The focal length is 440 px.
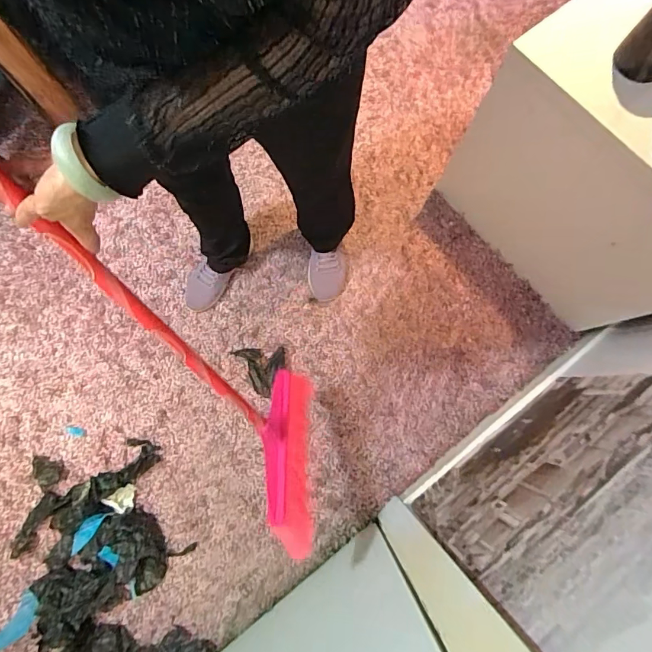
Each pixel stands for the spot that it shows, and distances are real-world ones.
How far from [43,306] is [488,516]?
3.592ft

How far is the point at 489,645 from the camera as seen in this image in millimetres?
484

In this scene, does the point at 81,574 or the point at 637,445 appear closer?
the point at 637,445

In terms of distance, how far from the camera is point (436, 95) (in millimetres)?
1218

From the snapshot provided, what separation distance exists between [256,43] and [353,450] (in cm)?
92.0

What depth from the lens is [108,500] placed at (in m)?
0.990

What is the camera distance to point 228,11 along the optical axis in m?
0.241

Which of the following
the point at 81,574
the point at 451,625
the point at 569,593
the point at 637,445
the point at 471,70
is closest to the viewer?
the point at 569,593

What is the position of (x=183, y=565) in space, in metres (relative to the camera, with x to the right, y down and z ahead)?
(-0.327, 0.533, 1.026)

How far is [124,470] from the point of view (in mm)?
1026

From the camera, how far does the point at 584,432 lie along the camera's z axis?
74.0 centimetres

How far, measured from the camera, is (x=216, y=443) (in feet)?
3.491

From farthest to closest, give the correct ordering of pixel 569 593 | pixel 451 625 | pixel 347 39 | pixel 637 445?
1. pixel 637 445
2. pixel 451 625
3. pixel 569 593
4. pixel 347 39

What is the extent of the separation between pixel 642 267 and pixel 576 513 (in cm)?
48.9

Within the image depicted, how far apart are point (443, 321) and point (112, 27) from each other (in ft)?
3.144

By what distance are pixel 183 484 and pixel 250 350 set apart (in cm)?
34.5

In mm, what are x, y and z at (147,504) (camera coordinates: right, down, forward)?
(-418, 407, 1032)

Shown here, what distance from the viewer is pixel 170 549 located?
1.028 m

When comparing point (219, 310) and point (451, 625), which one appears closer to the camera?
point (451, 625)

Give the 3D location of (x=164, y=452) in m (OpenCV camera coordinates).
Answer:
(-0.387, 0.294, 1.050)

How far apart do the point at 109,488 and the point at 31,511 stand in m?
0.197

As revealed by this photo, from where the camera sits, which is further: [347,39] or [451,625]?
[451,625]

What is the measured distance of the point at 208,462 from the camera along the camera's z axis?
1.056 meters
